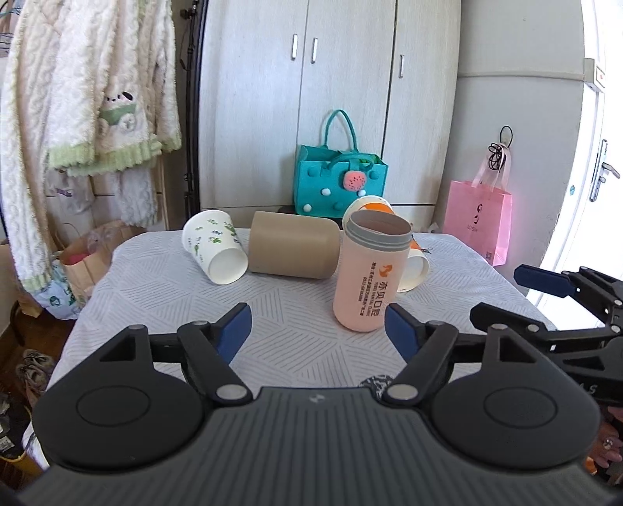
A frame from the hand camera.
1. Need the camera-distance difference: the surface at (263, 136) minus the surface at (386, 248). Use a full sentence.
The range offset of the surface at (263, 136) beyond the surface at (386, 248) is 71.4 centimetres.
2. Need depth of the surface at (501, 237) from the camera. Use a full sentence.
The distance from the camera to the surface at (501, 237) is 83.0 centimetres.
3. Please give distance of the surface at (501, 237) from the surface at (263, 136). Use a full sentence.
A straight line from the surface at (501, 237) to the surface at (263, 136) would be 88.3 centimetres long.
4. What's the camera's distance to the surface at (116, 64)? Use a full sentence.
The surface at (116, 64) sits 45.6 centimetres from the camera.
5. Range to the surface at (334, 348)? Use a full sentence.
The depth of the surface at (334, 348) is 25.9 centimetres.
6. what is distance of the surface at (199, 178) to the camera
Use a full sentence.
Looking through the camera, the surface at (199, 178) is about 95.0 centimetres away.
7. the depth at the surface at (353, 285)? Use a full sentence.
In this image, the depth of the surface at (353, 285) is roughly 25.3 centimetres.
